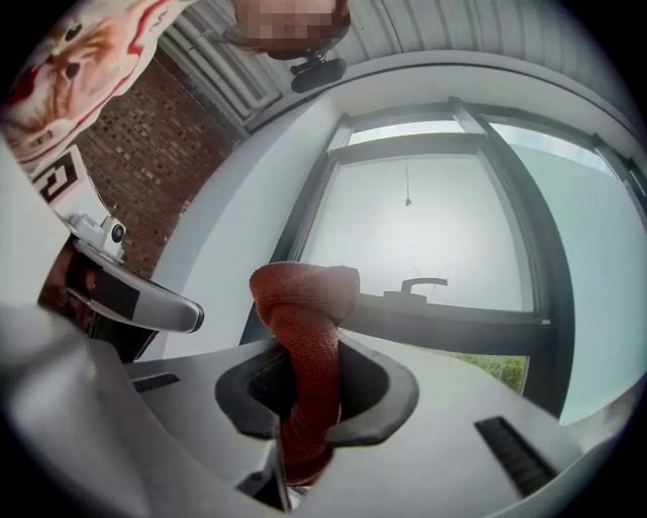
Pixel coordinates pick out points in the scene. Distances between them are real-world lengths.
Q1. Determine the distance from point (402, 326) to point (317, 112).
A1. Straight line: 49.8 in.

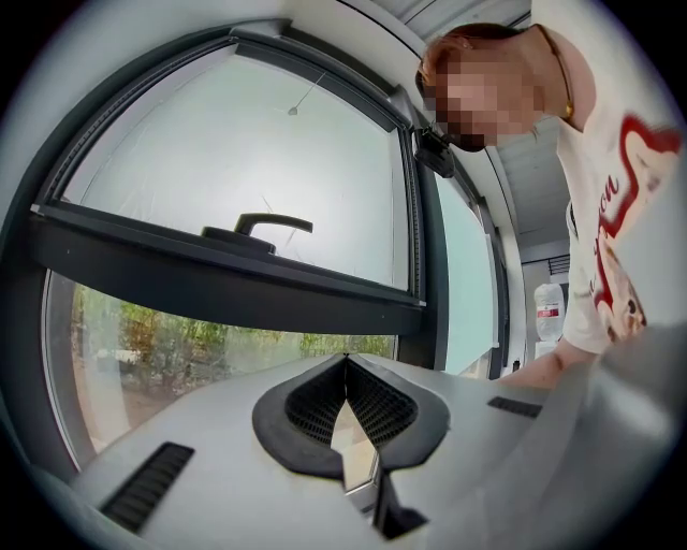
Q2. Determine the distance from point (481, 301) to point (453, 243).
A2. Straight line: 21.9 in.

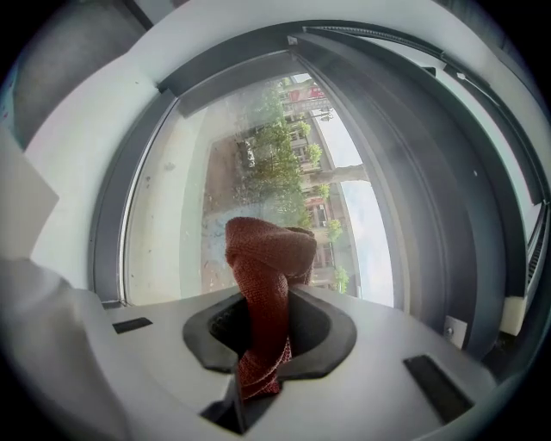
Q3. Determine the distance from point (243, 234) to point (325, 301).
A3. Straight line: 2.7 in.

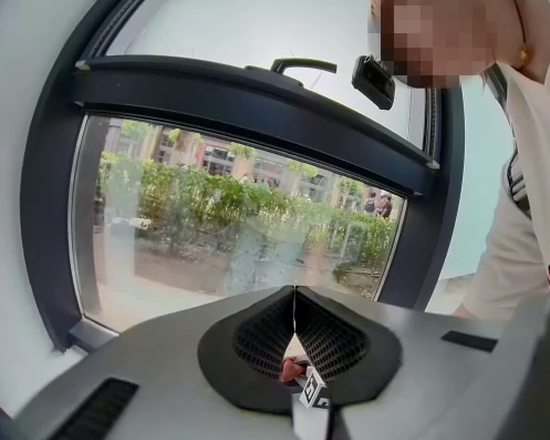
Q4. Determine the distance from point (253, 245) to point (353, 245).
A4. Straight line: 10.9 in.

